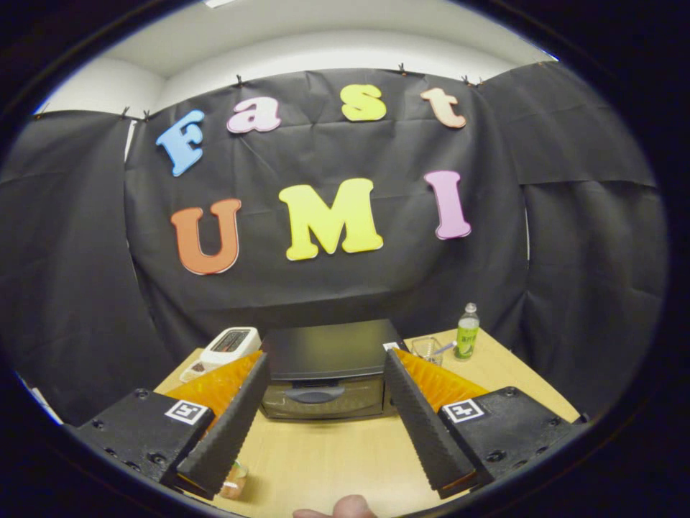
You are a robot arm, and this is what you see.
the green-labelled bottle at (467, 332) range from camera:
53.0 cm
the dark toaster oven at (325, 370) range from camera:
37.4 cm
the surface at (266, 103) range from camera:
70.0 cm
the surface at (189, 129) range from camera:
67.9 cm
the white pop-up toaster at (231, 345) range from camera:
52.8 cm
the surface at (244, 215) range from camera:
74.4 cm
